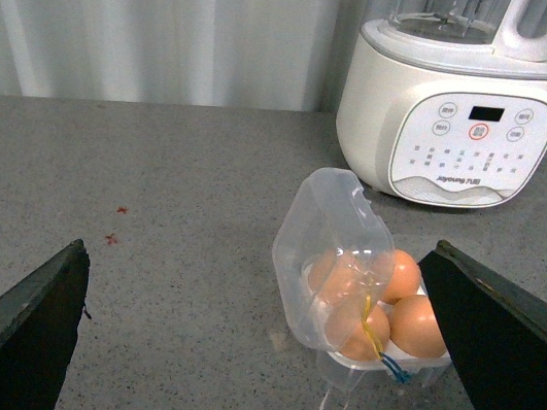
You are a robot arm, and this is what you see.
**Question:** What horizontal-and-vertical displacement aligns the gripper with the egg seen at (410, 271)?
[A] left: 14.0 centimetres; up: 15.8 centimetres [B] right: 14.0 centimetres; up: 15.8 centimetres [C] right: 14.0 centimetres; down: 15.8 centimetres [D] left: 14.0 centimetres; down: 15.8 centimetres
**Answer:** C

**Question:** How far should I advance the hand so its fingertips are level with the egg seen at (410, 271)?
[A] 15.7 centimetres [B] 31.9 centimetres [C] 7.7 centimetres [D] 3.8 centimetres
**Answer:** A

